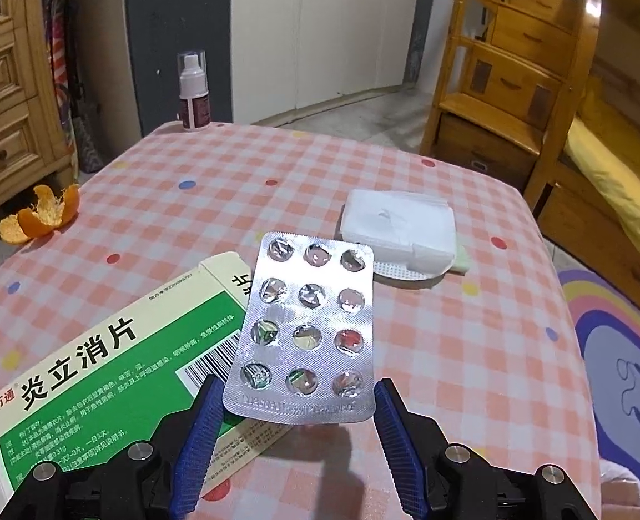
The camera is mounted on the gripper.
<question>I need to know if pixel (107, 39) is closer than 0.31 meters to the camera. Answer yes or no.</question>
<answer>No.</answer>
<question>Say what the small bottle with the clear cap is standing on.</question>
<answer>The checked tablecloth</answer>
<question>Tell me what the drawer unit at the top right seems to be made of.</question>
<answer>It seems to be made of wood.</answer>
<question>So how far away from us is the used silver blister pack @ (306, 336) in this picture? In metres, please.</question>
<answer>0.130</answer>
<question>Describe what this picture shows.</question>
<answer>A gripper with blue-padded jaws is at a blister pack over a table with a pink checked cloth, which also holds a green and cream medicine box, a white tissue pack, a small bottle and an orange peel.</answer>
<question>Are the camera and the table @ (460, 369) separated by more than 0.4 meters? Answer yes or no.</question>
<answer>No.</answer>
<question>What distance is the orange peel @ (38, 214) from the camera at? In metres, please.</question>
<answer>0.193</answer>
